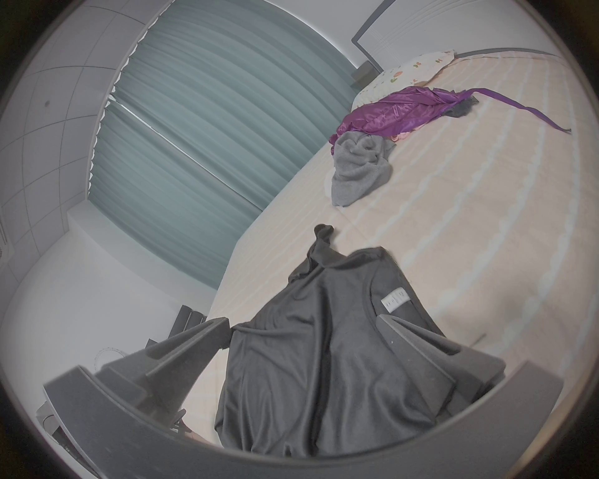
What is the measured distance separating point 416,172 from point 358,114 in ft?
0.865

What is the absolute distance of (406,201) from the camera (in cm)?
24.8

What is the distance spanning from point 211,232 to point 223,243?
19.5cm

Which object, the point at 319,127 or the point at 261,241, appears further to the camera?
the point at 319,127

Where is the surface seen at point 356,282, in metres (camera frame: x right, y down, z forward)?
(0.090, 0.066, 0.240)

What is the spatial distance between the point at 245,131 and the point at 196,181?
2.402ft

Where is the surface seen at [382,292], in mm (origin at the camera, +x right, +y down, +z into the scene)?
(111, 70, 196)

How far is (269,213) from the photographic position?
112.2cm

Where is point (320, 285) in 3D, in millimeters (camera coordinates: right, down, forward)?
(40, 84, 290)

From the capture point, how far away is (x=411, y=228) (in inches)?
8.45

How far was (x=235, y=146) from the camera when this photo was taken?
1333 millimetres

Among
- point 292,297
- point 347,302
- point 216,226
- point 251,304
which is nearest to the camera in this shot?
point 347,302

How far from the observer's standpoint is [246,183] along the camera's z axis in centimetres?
154.2

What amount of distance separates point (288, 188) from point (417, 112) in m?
0.911

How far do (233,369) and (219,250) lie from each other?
186.7 centimetres

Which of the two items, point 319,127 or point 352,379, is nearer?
point 352,379

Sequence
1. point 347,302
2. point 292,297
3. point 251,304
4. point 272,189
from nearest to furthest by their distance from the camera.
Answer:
point 347,302 < point 292,297 < point 251,304 < point 272,189

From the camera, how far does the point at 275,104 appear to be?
1.156 m

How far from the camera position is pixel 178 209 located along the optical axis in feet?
5.303

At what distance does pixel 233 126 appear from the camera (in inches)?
48.48

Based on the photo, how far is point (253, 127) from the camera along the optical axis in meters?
1.255

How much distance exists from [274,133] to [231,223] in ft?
3.494
